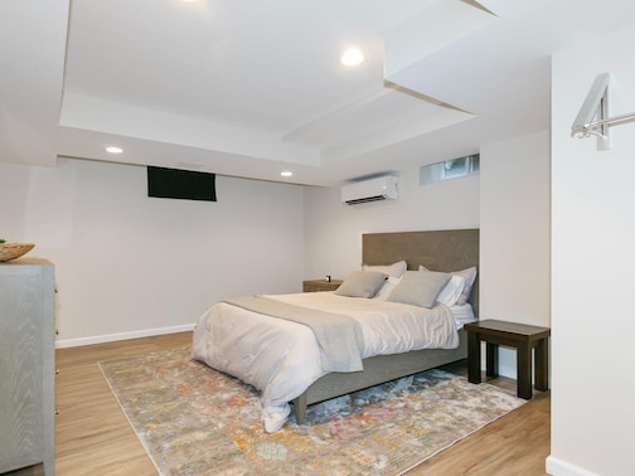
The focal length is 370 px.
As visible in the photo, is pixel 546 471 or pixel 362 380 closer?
pixel 546 471

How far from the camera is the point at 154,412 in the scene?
2.69 meters

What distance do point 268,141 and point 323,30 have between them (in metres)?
2.12

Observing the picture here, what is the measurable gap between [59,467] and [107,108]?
2.74m

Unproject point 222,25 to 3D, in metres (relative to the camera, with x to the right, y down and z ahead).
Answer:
(-0.55, -1.21, 2.14)

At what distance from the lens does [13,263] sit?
1952mm

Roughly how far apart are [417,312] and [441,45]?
2.24 m

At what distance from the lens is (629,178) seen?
1796 mm

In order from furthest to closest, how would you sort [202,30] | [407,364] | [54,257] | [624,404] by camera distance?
[54,257] → [407,364] → [202,30] → [624,404]

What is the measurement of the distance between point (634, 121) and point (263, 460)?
251cm

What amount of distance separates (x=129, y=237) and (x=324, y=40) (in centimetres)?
389

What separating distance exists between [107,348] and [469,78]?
468cm

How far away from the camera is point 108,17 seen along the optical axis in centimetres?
204

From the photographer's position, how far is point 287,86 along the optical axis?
9.71 ft

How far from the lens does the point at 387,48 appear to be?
2.25 m

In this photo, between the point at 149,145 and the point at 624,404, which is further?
the point at 149,145

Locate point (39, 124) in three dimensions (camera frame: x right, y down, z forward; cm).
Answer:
(-224, -92, 294)

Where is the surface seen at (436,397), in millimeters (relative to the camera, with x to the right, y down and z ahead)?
(970, 1309, 3062)

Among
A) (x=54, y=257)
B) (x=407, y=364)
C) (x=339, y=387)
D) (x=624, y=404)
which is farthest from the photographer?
(x=54, y=257)

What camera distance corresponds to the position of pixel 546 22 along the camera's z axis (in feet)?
5.77

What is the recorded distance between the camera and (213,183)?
18.3ft

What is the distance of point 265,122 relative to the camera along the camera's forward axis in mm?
3805

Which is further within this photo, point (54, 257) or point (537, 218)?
point (54, 257)
